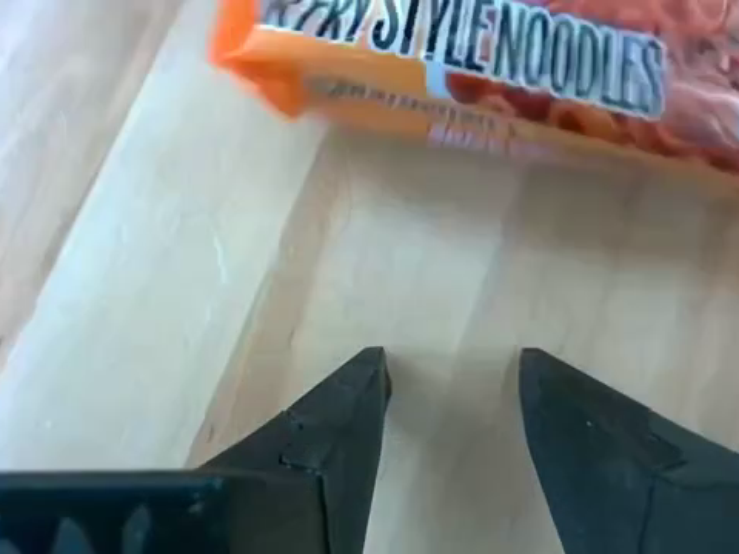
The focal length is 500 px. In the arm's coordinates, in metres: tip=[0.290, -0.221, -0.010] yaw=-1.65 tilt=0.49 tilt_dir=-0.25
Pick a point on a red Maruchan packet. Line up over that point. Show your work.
Red Maruchan packet: at (735, 90)
Going straight down, the gripper lands at: (452, 368)
Error right in the image: about 0.047 m
Error up in the image: about 0.050 m
Image right, in the arm's axes = (cos(yaw), sin(yaw)) = (cos(-1.65), sin(-1.65)) = (-0.079, -0.997)
Image up, in the arm's axes = (-sin(yaw), cos(yaw)) = (0.997, -0.079)
Move = error right * image right + error up * image up = 0.047 * (-0.079, -0.997) + 0.050 * (0.997, -0.079) = (0.046, -0.051) m
New position = tip + move = (0.290, -0.221) + (0.046, -0.051) = (0.336, -0.272) m
Length of the move = sqrt(0.046^2 + (-0.051)^2) = 0.069 m
Lined up before the move (within 0.02 m)? 0.069 >= 0.02, so no
